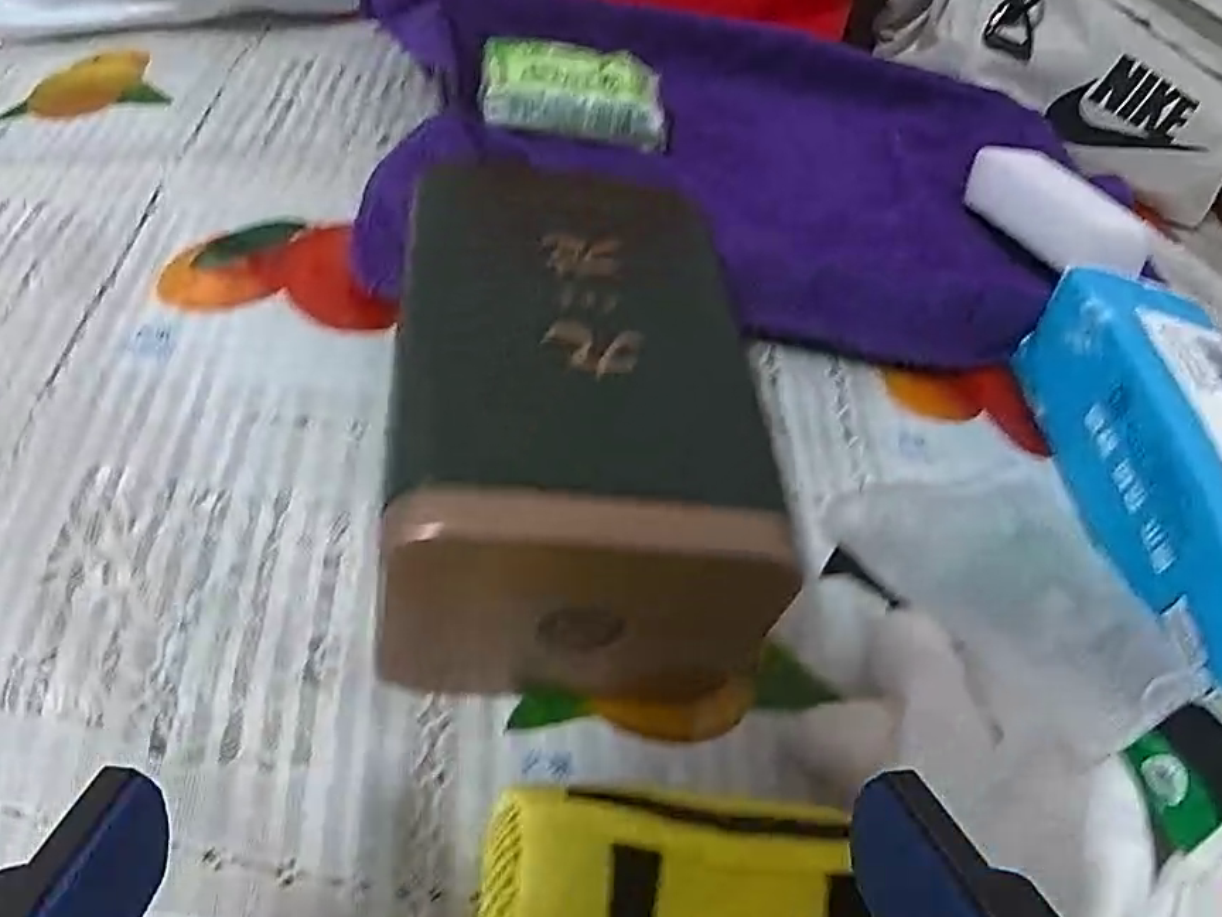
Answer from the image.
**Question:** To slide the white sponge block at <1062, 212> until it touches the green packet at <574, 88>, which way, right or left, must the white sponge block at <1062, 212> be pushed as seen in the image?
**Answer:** Left.

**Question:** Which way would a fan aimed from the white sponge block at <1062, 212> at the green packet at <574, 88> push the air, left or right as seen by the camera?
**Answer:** Left.

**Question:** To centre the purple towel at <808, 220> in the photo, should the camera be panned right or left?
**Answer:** Right.

